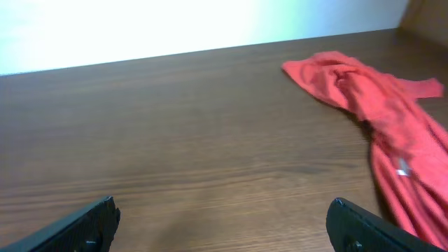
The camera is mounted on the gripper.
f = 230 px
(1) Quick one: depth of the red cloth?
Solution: 25.9 centimeters
